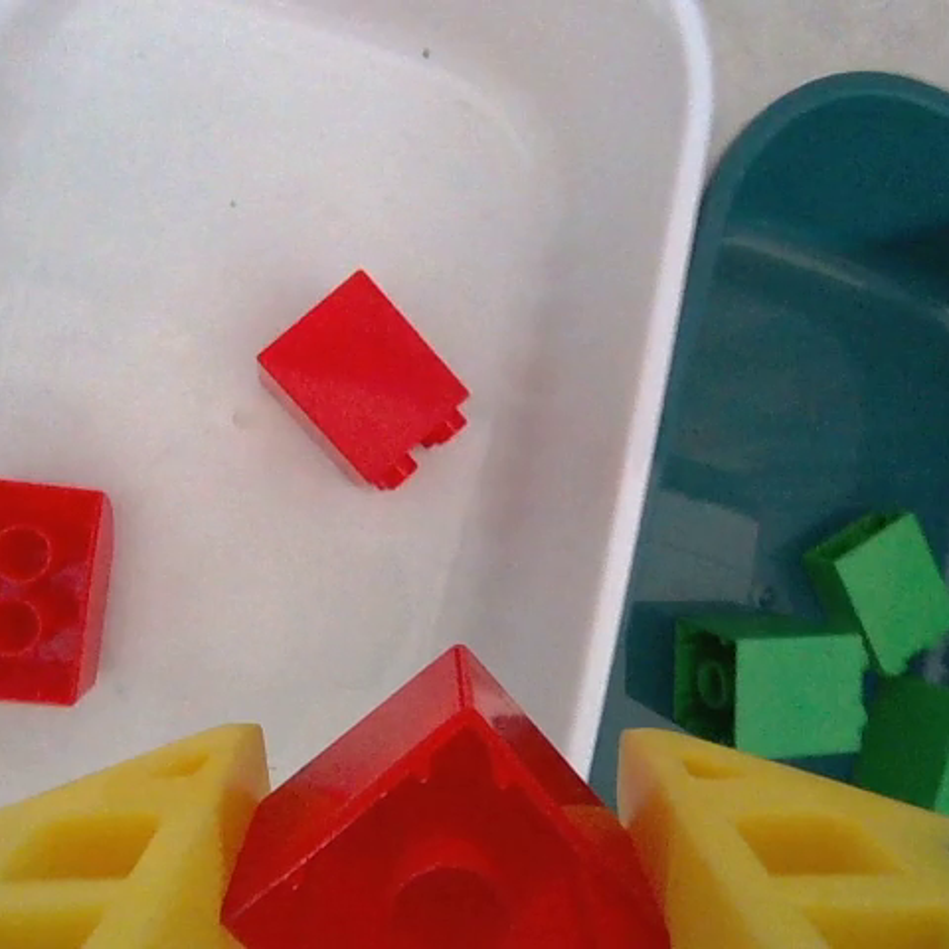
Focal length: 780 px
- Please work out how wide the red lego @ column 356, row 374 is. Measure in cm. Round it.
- About 4 cm.
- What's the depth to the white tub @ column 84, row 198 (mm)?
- About 191 mm.
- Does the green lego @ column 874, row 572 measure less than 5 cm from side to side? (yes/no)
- Yes.
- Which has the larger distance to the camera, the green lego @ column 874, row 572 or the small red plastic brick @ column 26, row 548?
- The green lego.
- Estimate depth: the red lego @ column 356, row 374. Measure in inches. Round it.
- About 7 in.
